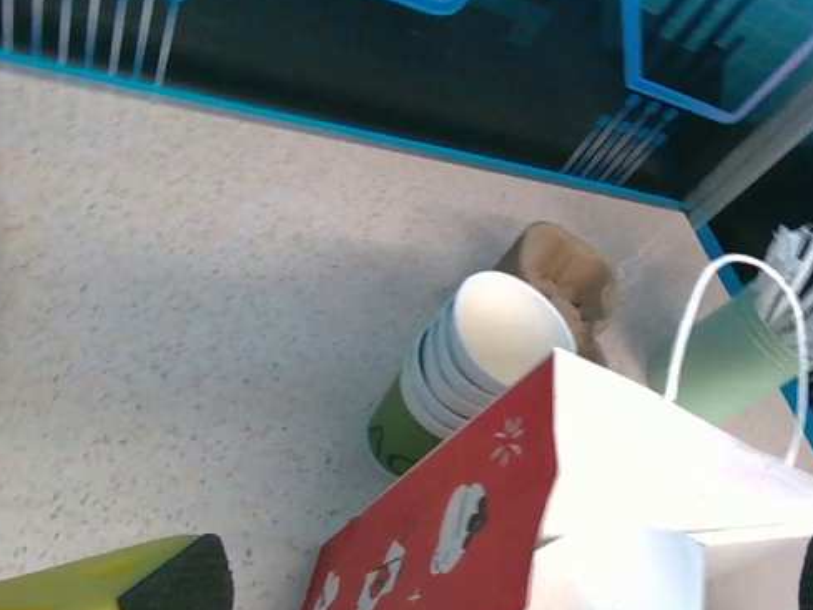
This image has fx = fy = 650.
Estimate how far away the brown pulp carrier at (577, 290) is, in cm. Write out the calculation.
Actual span: about 11.1 cm
Edges: (521, 233), (608, 322)
Apparent span = sqrt((608 - 521)^2 + (322 - 233)^2) = 124 px
Distance = focal length * actual span / apparent span = 650 * 11.1 / 124 = 58.2 cm
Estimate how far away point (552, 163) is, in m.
0.873
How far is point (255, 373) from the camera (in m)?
0.480
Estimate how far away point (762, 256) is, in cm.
97.7
